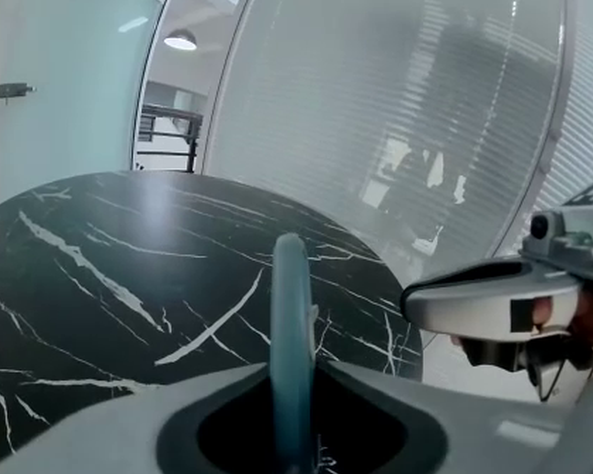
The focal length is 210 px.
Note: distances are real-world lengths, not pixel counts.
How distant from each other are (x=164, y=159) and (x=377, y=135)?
2.05 m

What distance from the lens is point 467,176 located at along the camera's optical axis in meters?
0.47

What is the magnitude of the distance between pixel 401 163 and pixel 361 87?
25.4 centimetres

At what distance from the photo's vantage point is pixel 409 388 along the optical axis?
5.8cm

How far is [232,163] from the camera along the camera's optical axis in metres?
0.83

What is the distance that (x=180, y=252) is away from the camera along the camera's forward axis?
0.27m

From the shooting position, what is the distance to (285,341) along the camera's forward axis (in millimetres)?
85

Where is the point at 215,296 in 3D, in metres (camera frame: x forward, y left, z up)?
(0.219, 0.088, -0.064)

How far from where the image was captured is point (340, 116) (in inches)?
23.81

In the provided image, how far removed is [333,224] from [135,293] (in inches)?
19.57

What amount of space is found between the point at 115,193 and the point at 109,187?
0.153ft

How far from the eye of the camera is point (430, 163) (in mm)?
513

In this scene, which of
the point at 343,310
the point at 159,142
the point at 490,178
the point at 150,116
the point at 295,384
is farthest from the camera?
the point at 159,142

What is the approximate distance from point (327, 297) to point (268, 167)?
60.2 cm

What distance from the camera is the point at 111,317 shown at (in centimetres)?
14.9

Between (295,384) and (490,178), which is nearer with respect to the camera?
(295,384)

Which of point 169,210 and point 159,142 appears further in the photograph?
point 159,142

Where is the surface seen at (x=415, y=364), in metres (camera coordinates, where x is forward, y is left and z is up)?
(0.201, -0.139, -0.145)

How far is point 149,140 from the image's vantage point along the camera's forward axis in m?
1.68

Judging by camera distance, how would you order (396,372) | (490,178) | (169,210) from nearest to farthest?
(396,372) < (169,210) < (490,178)

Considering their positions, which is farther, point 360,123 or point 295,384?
point 360,123

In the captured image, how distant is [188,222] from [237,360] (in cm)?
27.2

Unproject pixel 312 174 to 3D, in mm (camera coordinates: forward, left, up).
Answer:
(687, -50, 203)
